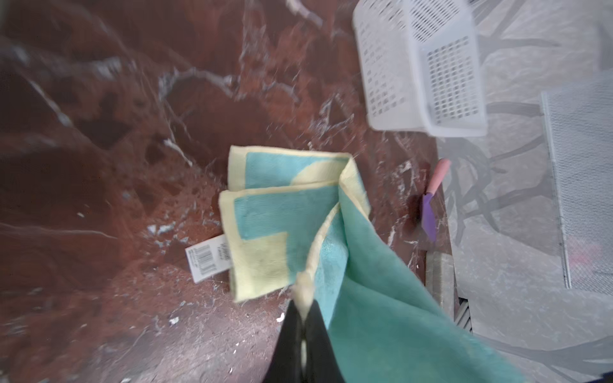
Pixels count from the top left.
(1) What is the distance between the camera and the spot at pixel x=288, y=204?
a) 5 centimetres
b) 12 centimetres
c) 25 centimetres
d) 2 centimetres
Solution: c)
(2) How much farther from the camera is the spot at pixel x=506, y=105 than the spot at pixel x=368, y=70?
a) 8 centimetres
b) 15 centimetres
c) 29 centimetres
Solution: b)
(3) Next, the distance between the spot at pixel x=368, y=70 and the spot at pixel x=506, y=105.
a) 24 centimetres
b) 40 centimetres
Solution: b)
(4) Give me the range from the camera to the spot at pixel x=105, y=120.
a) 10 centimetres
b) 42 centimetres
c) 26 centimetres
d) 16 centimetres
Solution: d)
